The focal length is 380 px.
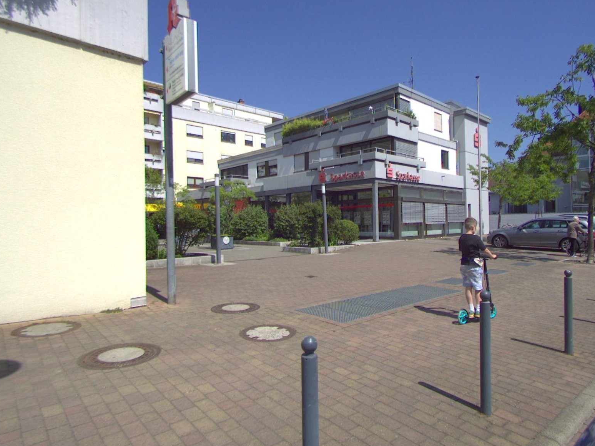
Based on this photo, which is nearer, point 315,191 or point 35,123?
point 35,123

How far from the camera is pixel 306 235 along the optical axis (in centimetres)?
1784

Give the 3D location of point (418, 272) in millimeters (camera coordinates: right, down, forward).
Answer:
(3230, 1273, 10049)

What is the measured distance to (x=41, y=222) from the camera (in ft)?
17.7

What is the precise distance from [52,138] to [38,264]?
5.58ft

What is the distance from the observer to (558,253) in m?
14.8

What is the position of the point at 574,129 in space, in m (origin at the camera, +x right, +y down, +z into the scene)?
(9.18, -2.99, 12.30)

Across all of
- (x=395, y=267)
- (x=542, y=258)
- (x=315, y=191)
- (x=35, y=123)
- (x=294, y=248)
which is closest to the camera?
(x=35, y=123)

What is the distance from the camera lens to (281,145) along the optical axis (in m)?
30.2

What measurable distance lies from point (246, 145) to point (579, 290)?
135ft

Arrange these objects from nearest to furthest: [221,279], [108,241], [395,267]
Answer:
[108,241]
[221,279]
[395,267]

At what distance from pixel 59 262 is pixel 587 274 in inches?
458

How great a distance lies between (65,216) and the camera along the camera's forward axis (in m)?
5.60

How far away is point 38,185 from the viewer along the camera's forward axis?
5393mm

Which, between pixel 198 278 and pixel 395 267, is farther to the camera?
pixel 395 267

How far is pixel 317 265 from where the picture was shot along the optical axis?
37.8ft

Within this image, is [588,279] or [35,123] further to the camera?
[588,279]

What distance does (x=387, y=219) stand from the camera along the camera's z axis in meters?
23.6

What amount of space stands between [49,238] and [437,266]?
9.64 meters

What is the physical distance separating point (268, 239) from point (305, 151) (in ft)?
23.1

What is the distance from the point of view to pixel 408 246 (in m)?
17.7

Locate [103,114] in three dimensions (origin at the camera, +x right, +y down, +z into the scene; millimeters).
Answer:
(-2956, -1598, 5934)

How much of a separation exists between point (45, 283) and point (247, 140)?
4224 cm
